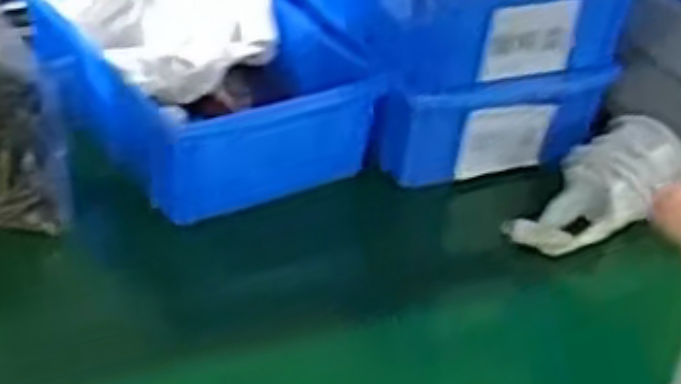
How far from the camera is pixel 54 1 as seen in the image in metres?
0.741

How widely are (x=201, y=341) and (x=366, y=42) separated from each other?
0.261 metres

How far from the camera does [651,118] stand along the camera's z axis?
741mm

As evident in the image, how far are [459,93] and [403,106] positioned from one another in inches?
1.27

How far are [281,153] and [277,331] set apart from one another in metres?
0.184

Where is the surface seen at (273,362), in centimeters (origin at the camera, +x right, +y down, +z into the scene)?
(-4.6, 11.7, 86.2)

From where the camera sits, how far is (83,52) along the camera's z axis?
0.714m

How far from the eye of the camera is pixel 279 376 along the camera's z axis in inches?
33.97

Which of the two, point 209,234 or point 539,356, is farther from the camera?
point 209,234

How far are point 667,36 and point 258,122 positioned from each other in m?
0.239

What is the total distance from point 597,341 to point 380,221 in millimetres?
155

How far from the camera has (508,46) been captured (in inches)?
28.71

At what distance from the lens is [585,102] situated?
0.754 metres

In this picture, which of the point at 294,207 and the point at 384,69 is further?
the point at 294,207

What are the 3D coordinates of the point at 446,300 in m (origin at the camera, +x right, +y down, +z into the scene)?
(0.065, 0.067, 0.792)

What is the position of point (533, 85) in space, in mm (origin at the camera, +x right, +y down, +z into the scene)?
(108, -59, 738)

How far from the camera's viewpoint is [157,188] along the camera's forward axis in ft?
2.197

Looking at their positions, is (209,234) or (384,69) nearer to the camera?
(384,69)

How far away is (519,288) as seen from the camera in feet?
2.483

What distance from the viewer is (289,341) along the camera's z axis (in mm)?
854

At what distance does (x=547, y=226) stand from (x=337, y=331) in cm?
18.1
